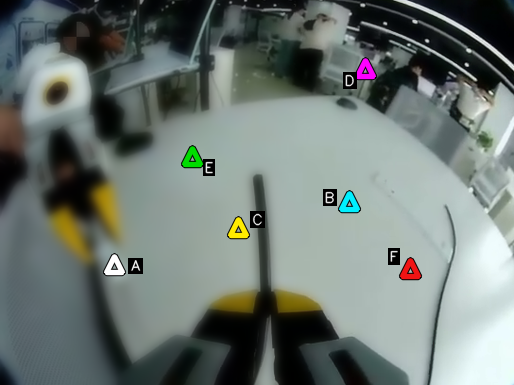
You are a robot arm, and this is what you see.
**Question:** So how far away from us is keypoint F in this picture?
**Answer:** 276 mm

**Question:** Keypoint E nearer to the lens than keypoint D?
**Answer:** yes

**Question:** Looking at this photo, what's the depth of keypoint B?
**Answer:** 372 mm

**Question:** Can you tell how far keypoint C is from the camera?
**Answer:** 304 mm

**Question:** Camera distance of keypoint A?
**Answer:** 111 mm

